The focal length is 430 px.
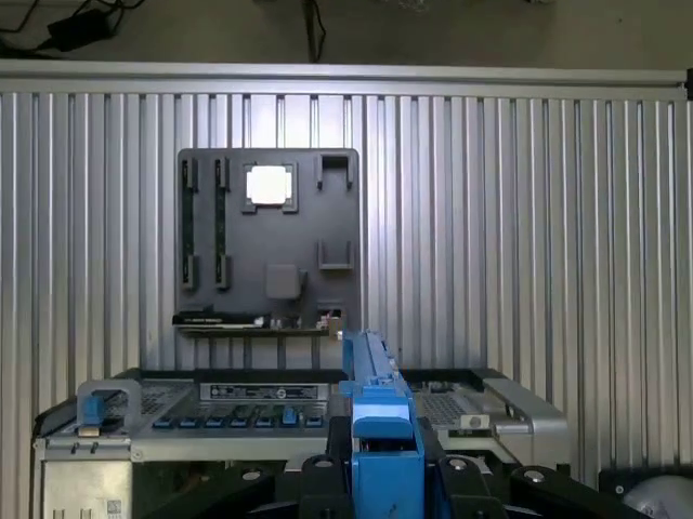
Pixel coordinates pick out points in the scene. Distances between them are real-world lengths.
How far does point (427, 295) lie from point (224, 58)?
3.867 feet

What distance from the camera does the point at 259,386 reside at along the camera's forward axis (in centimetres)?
47.1

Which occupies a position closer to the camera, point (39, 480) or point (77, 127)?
point (39, 480)

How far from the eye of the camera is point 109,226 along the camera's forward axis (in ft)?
1.578

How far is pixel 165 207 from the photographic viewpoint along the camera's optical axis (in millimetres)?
484

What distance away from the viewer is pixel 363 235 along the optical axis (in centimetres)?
49.6

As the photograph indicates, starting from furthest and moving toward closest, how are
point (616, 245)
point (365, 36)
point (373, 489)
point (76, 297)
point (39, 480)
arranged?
point (365, 36), point (616, 245), point (76, 297), point (39, 480), point (373, 489)

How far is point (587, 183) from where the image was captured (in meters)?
0.513

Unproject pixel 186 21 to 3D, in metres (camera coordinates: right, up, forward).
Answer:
(-0.500, 0.768, 1.327)

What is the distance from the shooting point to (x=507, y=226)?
0.505 metres

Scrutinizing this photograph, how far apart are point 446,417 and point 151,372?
1.068 ft

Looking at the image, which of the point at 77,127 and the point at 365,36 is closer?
the point at 77,127

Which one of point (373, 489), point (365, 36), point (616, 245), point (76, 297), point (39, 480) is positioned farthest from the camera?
point (365, 36)

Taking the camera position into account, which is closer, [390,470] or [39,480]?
[390,470]

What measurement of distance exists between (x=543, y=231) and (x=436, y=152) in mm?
158

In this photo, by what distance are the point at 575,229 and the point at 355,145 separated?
0.283 metres

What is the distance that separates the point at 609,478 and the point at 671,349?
175 millimetres

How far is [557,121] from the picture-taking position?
1.684ft

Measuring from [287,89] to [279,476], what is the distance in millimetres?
470

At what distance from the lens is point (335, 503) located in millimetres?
90

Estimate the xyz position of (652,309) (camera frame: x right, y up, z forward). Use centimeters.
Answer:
(37.5, -5.5, 51.6)

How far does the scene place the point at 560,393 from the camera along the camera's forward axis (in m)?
0.504

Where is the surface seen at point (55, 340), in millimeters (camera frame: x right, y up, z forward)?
(-327, -85, 476)
